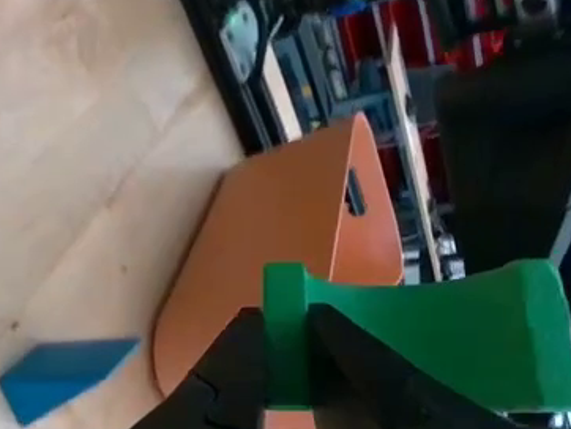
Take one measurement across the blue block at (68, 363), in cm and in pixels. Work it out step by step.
Real span ~ 4.9 cm
Edge pixels: (7, 400), (107, 340)
Apparent span = sqrt((107 - 7)**2 + (400 - 340)**2) = 117 px
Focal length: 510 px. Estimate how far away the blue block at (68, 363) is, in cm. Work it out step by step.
Depth = focal length * real span / apparent span = 510 * 4.9 / 117 = 21.4 cm
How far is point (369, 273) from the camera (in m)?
0.501
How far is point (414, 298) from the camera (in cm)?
11.5
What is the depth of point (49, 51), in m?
0.276
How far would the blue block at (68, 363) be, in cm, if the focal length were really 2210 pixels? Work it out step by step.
Depth = focal length * real span / apparent span = 2210 * 4.9 / 117 = 92.6 cm
